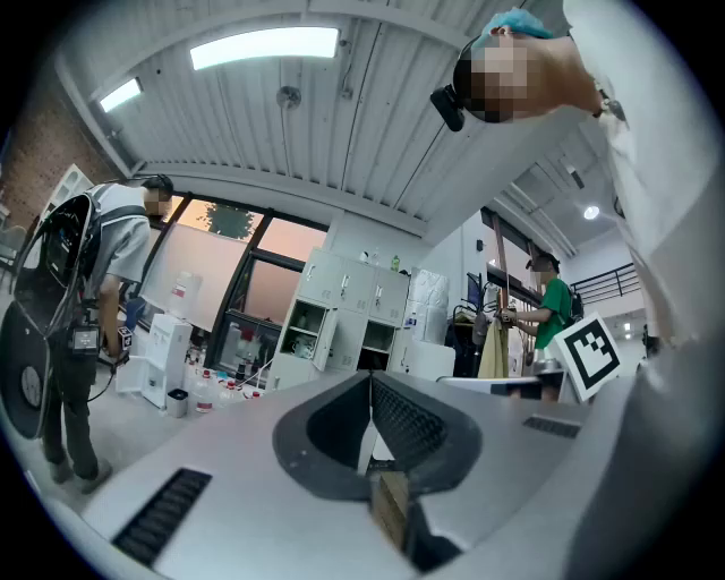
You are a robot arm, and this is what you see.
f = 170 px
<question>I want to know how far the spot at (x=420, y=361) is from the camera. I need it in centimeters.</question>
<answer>Around 118.4 cm.</answer>
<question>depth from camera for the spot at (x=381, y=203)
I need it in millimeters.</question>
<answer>I'd say 2084 mm.</answer>
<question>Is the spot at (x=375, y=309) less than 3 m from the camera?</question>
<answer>Yep.</answer>
